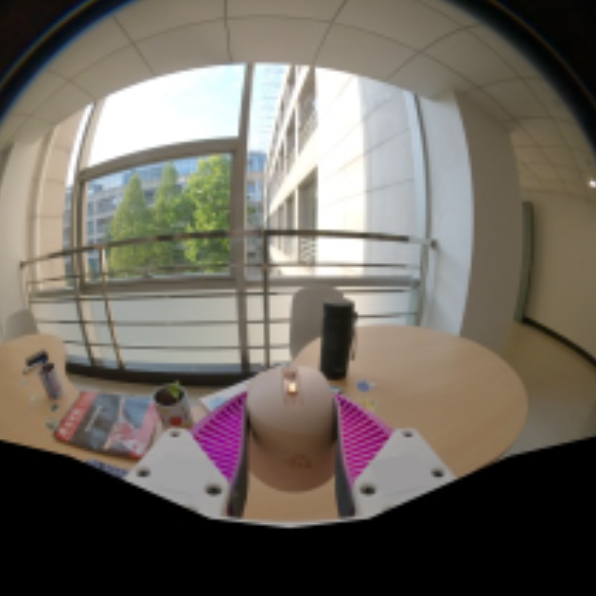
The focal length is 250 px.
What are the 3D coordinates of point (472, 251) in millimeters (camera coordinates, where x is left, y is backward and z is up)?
(-1249, -1424, 339)

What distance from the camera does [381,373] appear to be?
0.689 m

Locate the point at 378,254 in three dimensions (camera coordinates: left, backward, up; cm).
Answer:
(-68.5, -200.6, 37.3)

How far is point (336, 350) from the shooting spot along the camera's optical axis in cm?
63.6

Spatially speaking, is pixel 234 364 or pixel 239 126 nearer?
pixel 239 126

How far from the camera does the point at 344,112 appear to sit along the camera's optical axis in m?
2.577

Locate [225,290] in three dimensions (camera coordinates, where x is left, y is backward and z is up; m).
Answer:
(0.528, -1.765, 0.054)

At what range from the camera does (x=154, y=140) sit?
1.420 m

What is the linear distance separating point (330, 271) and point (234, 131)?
4.424ft

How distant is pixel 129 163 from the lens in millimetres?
1420

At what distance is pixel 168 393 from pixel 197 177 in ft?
5.374

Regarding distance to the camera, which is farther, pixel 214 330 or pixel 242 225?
pixel 214 330

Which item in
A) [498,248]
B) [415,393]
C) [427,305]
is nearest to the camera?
[415,393]

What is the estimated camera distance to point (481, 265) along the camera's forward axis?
1447mm

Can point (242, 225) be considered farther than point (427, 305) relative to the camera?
No

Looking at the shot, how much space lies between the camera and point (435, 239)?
6.072ft

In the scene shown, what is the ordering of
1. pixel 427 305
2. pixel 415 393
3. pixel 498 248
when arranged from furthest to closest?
pixel 427 305 > pixel 498 248 > pixel 415 393

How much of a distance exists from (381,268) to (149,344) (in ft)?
6.763

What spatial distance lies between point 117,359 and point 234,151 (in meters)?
1.943

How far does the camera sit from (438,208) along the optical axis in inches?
69.03

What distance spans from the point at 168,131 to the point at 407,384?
7.215 feet

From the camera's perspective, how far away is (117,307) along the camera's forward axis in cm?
163.7

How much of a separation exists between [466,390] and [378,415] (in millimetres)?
309
